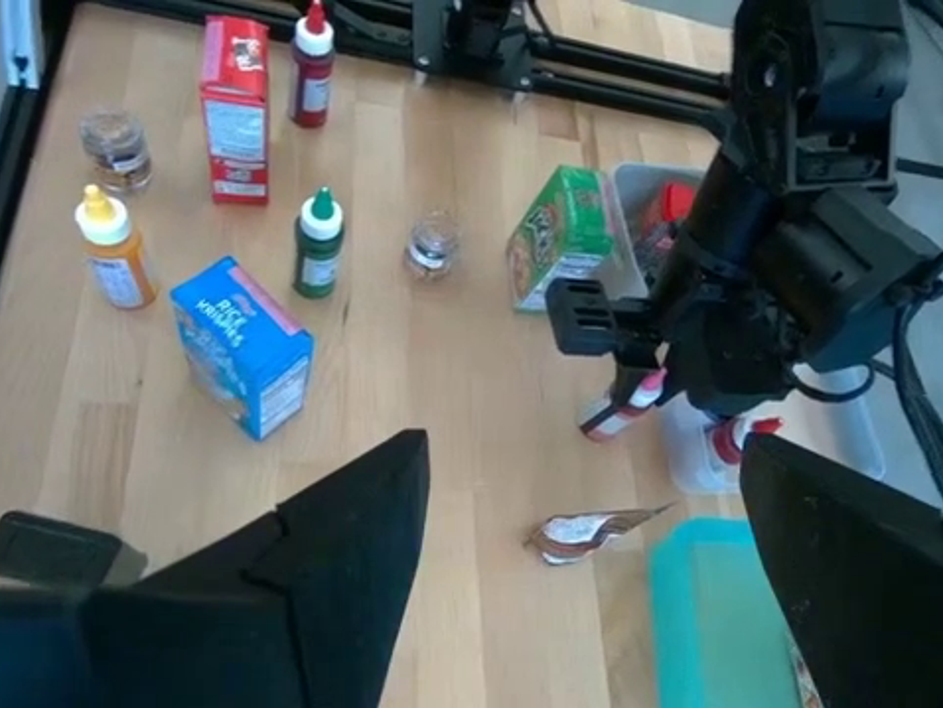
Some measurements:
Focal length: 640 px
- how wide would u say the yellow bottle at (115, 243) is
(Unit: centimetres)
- 3.2 centimetres wide.
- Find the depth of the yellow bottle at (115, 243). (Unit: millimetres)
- About 396 millimetres.
